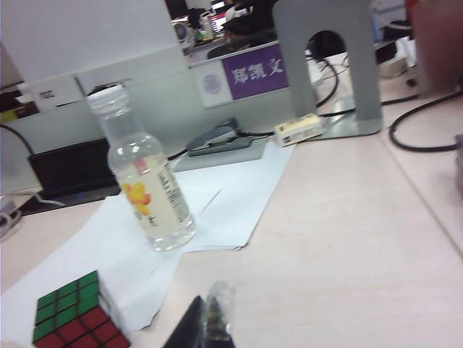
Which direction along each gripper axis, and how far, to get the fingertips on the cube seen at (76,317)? left: 12.5 centimetres, down: 16.2 centimetres, forward: 10.5 centimetres
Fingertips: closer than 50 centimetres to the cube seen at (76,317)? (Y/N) Y
